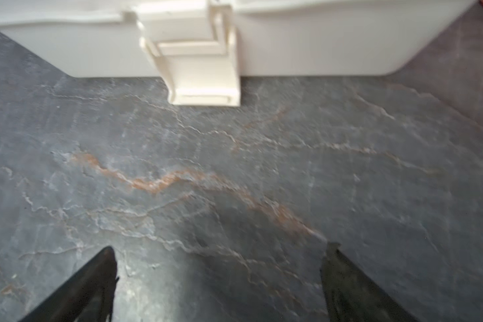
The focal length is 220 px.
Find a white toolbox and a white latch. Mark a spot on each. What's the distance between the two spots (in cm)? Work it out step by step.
White toolbox: pixel (198, 14), depth ≈ 8.4 cm
White latch: pixel (187, 40), depth ≈ 10.3 cm
Offset across the image ≈ 0.7 cm
Depth offset = 10.3 - 8.4 = 1.9 cm
Total distance = √(offset across the image² + depth offset²) = √(0.7² + 1.9²) = 2.0 cm
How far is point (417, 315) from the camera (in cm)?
10.4
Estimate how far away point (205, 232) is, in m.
0.132
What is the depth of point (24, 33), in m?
0.126
